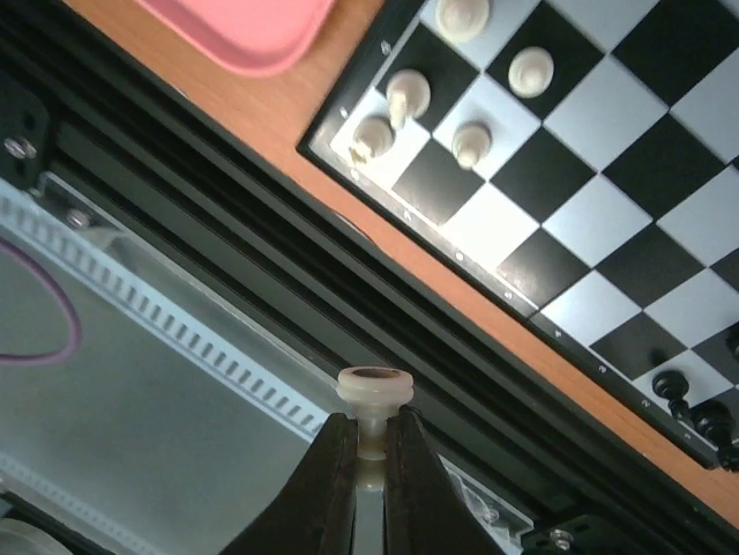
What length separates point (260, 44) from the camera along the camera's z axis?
20.4cm

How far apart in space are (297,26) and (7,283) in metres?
0.307

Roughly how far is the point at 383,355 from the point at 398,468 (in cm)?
22.0

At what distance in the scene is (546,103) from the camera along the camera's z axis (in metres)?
0.176

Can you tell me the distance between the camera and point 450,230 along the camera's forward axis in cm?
21.4

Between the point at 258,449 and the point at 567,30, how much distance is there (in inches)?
13.72

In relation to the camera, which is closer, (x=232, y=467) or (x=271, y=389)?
(x=271, y=389)

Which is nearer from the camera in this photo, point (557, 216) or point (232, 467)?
point (557, 216)

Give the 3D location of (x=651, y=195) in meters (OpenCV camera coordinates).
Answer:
(0.116, -0.033, 0.185)

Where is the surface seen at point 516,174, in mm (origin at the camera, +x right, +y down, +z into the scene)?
(63, -44, 193)

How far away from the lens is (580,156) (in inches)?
7.22

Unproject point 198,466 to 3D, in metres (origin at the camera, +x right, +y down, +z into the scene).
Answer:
(-0.155, 0.170, 0.404)

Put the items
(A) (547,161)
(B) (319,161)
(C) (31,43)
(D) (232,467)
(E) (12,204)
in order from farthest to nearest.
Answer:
(D) (232,467)
(E) (12,204)
(C) (31,43)
(B) (319,161)
(A) (547,161)

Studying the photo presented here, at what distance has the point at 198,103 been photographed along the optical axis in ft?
0.748

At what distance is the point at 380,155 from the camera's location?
20.0 cm

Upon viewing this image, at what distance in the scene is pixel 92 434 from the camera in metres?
0.422

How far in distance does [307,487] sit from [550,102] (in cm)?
17.0

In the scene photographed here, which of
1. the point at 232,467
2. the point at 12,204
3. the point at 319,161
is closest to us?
the point at 319,161

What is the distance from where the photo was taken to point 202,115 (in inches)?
9.80

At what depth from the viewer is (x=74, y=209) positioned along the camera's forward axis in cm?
28.5

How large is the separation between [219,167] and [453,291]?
6.07 inches

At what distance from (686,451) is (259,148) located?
0.938 ft

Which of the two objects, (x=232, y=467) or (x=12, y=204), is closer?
(x=12, y=204)
